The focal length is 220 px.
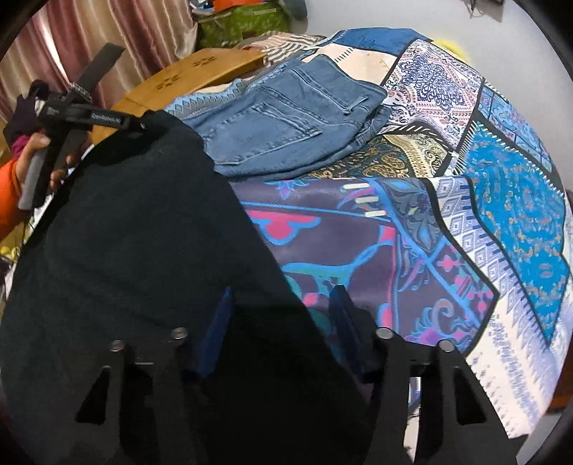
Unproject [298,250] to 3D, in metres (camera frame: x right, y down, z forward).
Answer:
(0.011, 0.008, 0.125)

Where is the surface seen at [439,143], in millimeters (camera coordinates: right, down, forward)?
(176, -103, 180)

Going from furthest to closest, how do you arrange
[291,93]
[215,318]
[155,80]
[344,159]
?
[155,80]
[291,93]
[344,159]
[215,318]

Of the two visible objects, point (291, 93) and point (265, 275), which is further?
point (291, 93)

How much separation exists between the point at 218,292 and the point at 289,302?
0.129 ft

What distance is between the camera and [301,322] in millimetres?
113

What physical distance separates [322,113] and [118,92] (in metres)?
1.399

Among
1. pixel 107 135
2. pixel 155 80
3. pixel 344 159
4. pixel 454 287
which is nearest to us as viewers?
pixel 454 287

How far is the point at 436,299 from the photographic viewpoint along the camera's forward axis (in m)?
0.111

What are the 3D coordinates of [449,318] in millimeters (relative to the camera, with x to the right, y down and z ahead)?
(110, 52, 105)

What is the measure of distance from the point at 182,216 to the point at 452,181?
190mm

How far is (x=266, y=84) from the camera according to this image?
0.285m

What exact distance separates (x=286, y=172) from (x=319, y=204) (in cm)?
7.0

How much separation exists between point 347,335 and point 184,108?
0.369 metres

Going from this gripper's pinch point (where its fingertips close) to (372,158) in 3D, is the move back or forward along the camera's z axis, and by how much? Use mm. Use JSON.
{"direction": "forward", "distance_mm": 61}

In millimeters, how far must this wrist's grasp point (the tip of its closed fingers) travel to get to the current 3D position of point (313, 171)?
120

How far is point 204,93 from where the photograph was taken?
0.323 meters

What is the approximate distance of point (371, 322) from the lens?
0.081 meters

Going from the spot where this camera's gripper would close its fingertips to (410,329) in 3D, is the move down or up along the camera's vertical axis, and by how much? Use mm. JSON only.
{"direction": "down", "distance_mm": 19}

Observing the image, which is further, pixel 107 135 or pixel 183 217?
pixel 107 135

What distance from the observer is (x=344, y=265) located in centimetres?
12.4

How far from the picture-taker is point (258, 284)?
12.1cm

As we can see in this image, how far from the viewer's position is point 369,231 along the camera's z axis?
0.123m

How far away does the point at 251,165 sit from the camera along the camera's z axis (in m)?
0.193

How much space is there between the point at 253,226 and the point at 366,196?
0.069 metres

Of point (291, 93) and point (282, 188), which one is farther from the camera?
point (291, 93)

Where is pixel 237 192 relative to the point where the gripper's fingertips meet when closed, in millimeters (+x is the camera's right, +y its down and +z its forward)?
(-27, -64, 2)
